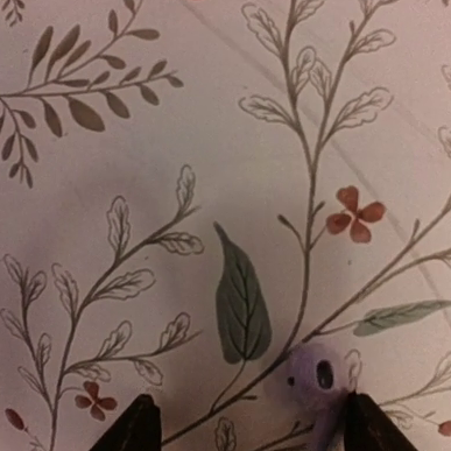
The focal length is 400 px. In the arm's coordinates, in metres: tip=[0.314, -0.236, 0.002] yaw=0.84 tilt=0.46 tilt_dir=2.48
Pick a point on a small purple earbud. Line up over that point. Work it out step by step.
Small purple earbud: pixel (318, 380)
Spot straight below the gripper: (253, 410)
Offset right in the picture ≈ 0.016 m
Offset up in the picture ≈ 0.009 m
Picture right, in the arm's axes = (cos(yaw), sin(yaw)) = (cos(0.84), sin(0.84)) = (0.667, 0.745)
Picture up, in the arm's axes = (-sin(yaw), cos(yaw)) = (-0.745, 0.667)
Move = offset right × picture right + offset up × picture up = 0.016 × (0.667, 0.745) + 0.009 × (-0.745, 0.667) = (0.004, 0.018) m
New position = tip + move = (0.314, -0.236) + (0.004, 0.018) = (0.318, -0.218) m
Distance to move = √(0.004² + 0.018²) = 0.018 m
Lined up to begin with (within 0.02 m)? 0.018 < 0.02, so yes
